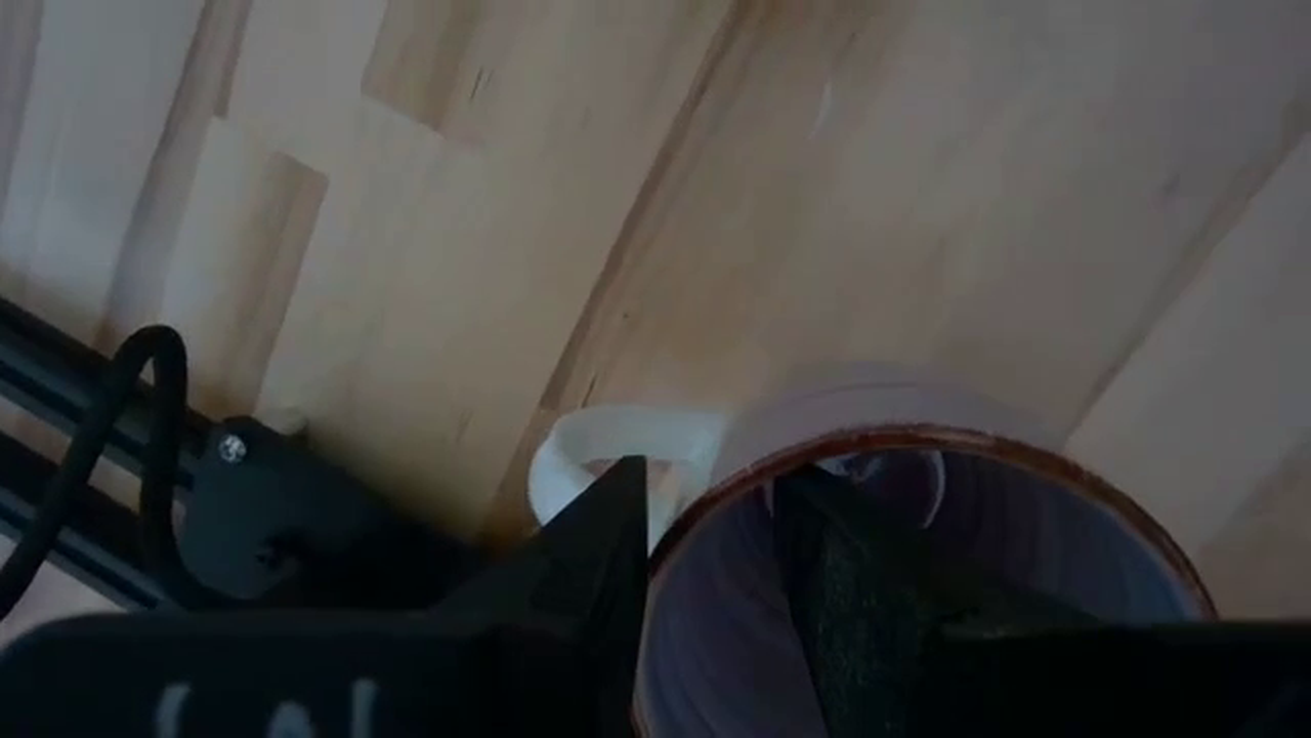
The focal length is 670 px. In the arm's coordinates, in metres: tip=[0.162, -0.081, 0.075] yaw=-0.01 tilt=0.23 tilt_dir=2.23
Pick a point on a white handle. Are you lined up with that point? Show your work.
White handle: pixel (662, 427)
Where the gripper would land: (740, 386)
Gap right in the picture ≈ -0.023 m
Gap up in the picture ≈ -0.012 m
Picture right, in the arm's axes = (cos(yaw), sin(yaw)) = (cos(-0.01), sin(-0.01)) = (1.000, -0.010)
Picture up, in the arm's axes = (-sin(yaw), cos(yaw)) = (0.010, 1.000)
Move = gap right × picture right + gap up × picture up = -0.023 × (1.000, -0.010) + (-0.012) × (0.010, 1.000) = (-0.023, -0.012) m
New position = tip + move = (0.162, -0.081) + (-0.023, -0.012) = (0.139, -0.093) m
Distance to move = √((-0.023)² + (-0.012)²) = 0.026 m
Lined up (within 0.02 m)? 0.026 ≥ 0.02, so no
